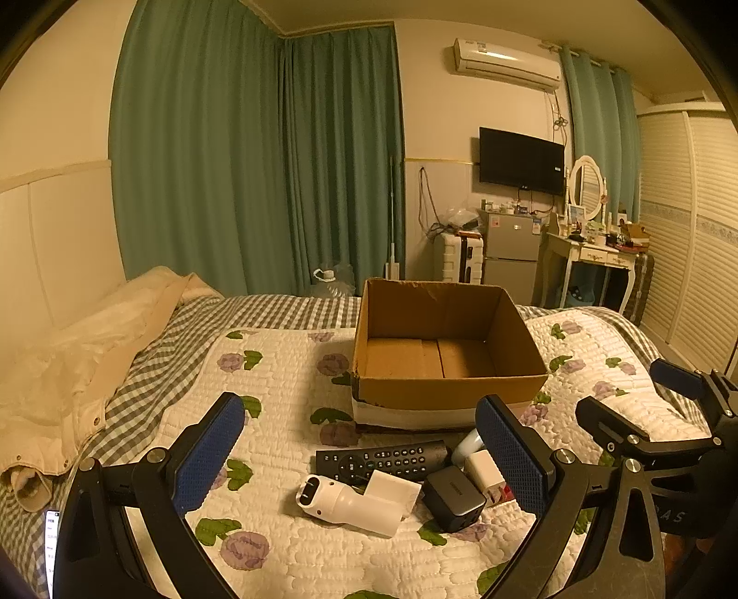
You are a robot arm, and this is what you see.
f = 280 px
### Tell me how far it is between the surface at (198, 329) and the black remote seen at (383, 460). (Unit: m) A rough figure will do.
0.44 m

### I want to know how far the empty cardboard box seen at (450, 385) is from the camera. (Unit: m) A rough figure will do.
0.26 m

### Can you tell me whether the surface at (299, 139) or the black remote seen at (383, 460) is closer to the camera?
The black remote seen at (383, 460)

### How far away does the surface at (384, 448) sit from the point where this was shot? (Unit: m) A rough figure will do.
0.30 m

